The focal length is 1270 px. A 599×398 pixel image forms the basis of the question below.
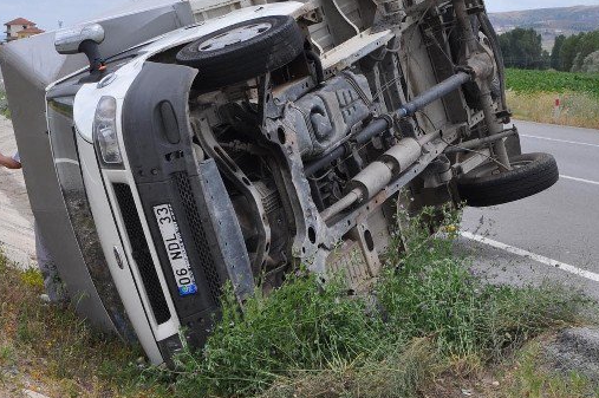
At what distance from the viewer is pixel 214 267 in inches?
254

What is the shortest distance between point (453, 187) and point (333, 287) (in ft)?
9.84

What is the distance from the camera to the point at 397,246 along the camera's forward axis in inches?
310

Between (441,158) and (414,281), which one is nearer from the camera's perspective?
(414,281)

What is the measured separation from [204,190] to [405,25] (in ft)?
9.00

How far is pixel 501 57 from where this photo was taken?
9514 mm

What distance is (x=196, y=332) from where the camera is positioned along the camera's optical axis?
6486 mm

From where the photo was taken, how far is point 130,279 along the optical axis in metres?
6.55

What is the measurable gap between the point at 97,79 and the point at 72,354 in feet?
5.14

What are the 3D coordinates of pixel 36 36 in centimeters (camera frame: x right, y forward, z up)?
(-164, 793, 101)

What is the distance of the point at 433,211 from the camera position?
308 inches

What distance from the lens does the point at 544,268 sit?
8.88 m

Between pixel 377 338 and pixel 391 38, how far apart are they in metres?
2.55

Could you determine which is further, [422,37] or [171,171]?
[422,37]

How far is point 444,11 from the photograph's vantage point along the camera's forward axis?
9.41 meters

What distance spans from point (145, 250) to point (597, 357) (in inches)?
90.8

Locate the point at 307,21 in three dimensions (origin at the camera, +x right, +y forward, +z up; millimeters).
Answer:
(50, 7626, 1063)

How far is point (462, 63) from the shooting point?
9.21 metres

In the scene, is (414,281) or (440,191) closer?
(414,281)

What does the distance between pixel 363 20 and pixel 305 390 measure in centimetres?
365

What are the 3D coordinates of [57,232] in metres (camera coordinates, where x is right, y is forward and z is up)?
(-1.35, 7.14, -0.18)
